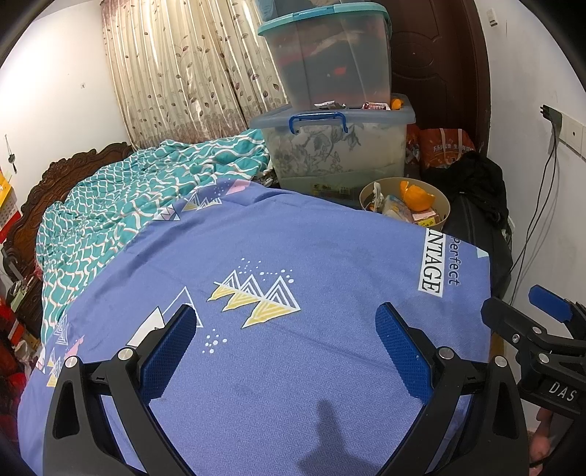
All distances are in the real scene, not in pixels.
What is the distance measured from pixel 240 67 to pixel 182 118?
66.6 centimetres

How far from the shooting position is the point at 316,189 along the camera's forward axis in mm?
670

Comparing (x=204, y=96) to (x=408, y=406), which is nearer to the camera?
(x=408, y=406)

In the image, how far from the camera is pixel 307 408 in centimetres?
17.9

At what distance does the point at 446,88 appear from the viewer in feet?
2.700

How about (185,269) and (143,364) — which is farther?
(185,269)

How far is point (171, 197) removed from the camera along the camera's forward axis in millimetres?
731

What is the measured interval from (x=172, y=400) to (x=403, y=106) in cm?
78.0

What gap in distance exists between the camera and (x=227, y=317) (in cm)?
29.0

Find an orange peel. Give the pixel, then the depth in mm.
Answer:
(415, 198), 411 mm

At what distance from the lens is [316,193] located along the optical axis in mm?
680

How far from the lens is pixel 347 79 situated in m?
0.458

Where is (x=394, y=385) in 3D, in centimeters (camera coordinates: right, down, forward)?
(10.7, 14.0, 17.4)

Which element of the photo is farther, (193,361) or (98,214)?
(98,214)

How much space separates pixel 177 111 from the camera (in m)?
1.365

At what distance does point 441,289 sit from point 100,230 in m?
1.240

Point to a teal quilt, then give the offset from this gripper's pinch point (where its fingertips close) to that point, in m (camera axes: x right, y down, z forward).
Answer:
(139, 198), offset (-0.692, -0.255, 0.739)

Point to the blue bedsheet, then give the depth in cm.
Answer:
(293,264), 34.4 cm

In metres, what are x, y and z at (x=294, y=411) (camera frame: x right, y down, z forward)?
(0.007, 0.164, 0.179)

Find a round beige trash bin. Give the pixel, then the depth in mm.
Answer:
(441,203), 424 mm

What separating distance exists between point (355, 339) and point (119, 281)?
0.502 meters
